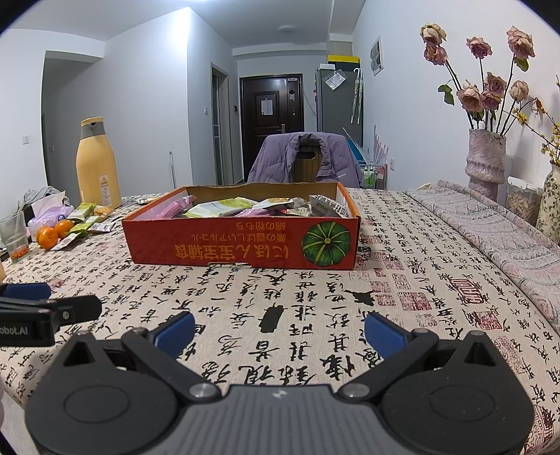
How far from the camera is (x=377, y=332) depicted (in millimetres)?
114

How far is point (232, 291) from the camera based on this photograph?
29.0 cm

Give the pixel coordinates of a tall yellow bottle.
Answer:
(98, 165)

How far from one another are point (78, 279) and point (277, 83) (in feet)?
16.263

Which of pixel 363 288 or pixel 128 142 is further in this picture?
pixel 128 142

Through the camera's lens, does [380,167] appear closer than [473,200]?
No

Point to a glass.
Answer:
(13, 237)

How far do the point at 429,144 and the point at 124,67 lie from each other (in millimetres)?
3415

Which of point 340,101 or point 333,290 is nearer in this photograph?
point 333,290

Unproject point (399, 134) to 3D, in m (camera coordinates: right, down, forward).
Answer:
(0.863, -0.858, 1.614)

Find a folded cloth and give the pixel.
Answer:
(507,237)

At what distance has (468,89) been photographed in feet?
1.322

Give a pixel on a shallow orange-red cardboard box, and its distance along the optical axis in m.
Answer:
[242, 245], 0.322 m

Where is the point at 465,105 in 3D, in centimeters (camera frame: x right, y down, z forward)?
(45.0, -36.0, 43.7)

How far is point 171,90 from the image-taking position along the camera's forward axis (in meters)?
2.350

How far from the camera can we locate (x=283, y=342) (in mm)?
216

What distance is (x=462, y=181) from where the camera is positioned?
0.878m

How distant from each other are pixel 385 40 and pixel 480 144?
1.752 m

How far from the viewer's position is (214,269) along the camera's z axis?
1.115 feet

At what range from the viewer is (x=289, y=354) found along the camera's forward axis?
0.203 metres

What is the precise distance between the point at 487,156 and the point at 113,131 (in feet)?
11.838
